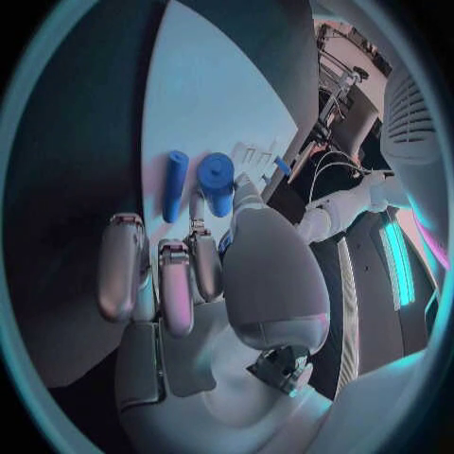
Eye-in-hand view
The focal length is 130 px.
Operator: What is the length of the blue cylinder at [177, 165] at its widest or tallest, whichever is longer?
Robot: Measured end to end, the blue cylinder at [177, 165] is approximately 5.3 cm.
Operator: So how far away from us is the blue cylinder at [177, 165] in this picture?
Robot: The distance between the lens and the blue cylinder at [177, 165] is 8.5 cm.
